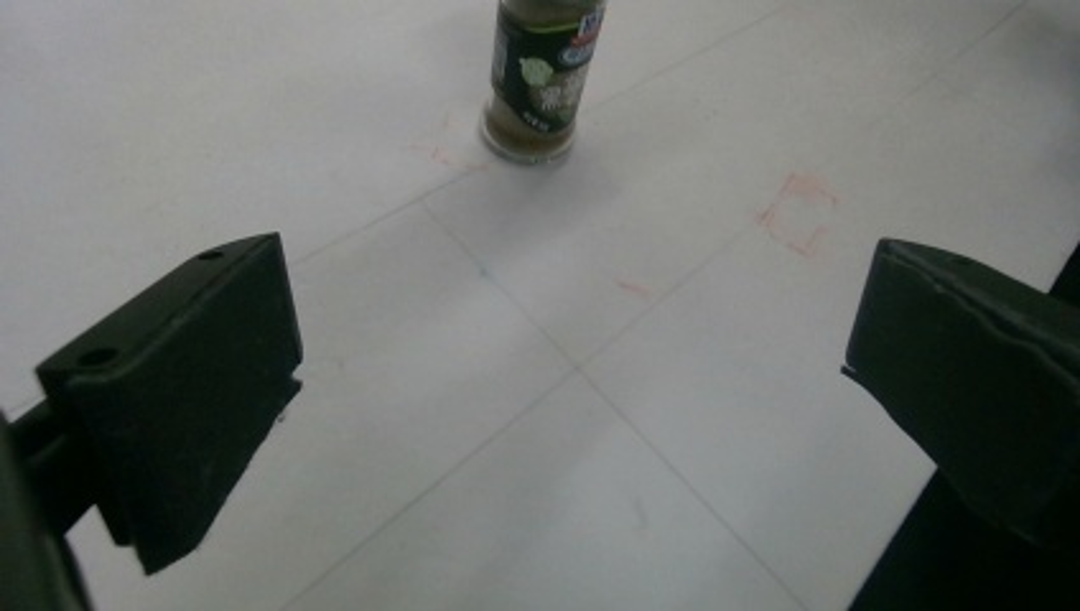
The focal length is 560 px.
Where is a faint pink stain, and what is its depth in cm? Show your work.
Pixel: (795, 215)
Endpoints: (778, 193), (825, 231)
Size in pixels = sqrt((825 - 778)^2 + (231 - 193)^2) = 60 px
Actual size ≈ 2.7 cm
Distance = focal length * actual size / size in pixels = 560 * 2.7 / 60 = 25.2 cm
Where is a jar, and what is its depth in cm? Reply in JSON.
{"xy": [548, 29], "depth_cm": 18.5}
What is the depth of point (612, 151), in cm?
25.0
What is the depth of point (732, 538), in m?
0.170
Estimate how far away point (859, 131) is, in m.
0.288
